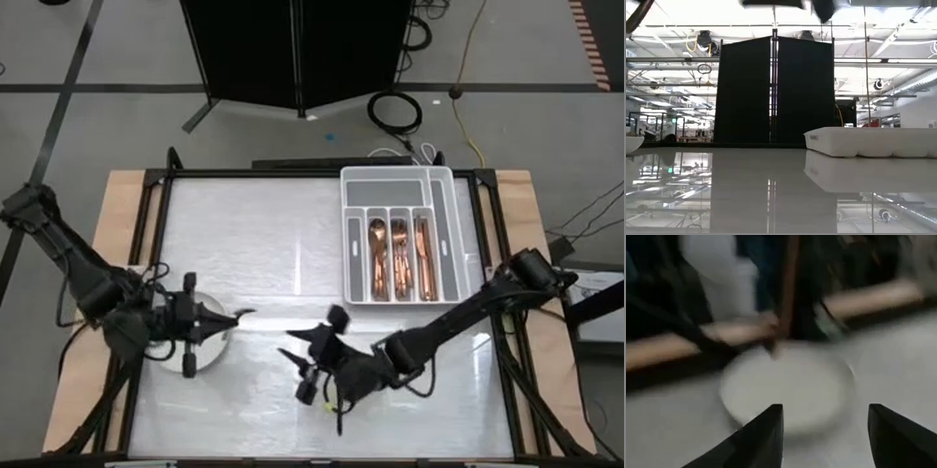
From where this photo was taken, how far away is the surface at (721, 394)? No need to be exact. About 0.40 metres
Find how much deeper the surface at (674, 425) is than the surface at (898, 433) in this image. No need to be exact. About 0.31 metres
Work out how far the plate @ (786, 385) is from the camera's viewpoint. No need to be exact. About 0.43 metres
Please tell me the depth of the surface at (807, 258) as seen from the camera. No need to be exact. About 0.45 metres
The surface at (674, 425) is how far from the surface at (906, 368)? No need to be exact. About 0.37 metres
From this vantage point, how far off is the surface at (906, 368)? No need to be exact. About 0.45 metres
